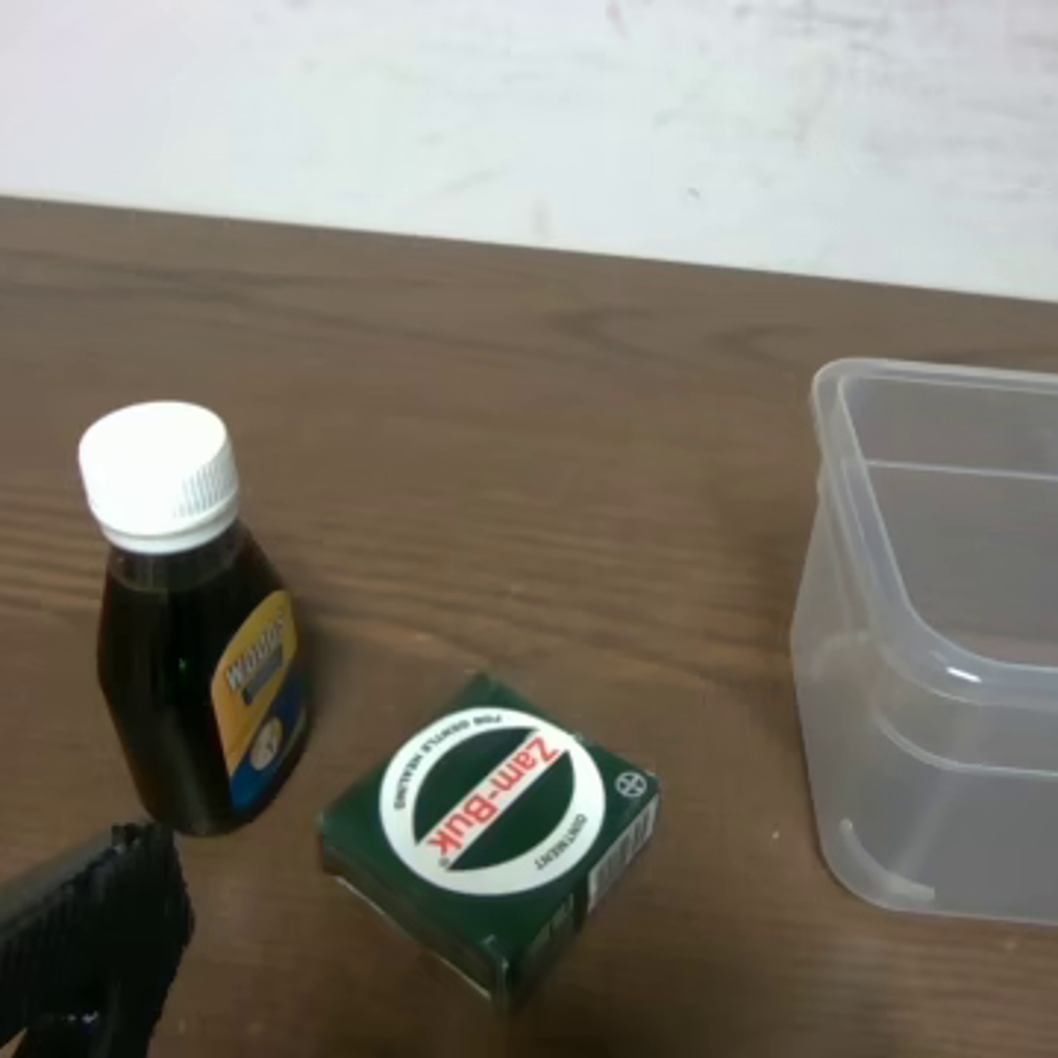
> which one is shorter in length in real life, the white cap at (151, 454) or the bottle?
white cap
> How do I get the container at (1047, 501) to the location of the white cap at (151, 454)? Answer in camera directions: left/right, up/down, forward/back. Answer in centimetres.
left by 23.9, up by 0.6, back by 11.0
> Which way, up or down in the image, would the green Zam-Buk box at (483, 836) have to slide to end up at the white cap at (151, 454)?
up
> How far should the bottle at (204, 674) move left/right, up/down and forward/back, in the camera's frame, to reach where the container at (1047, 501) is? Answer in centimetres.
right by 23.6, up by 4.3, forward by 9.0
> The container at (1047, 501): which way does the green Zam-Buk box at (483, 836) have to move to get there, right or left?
right
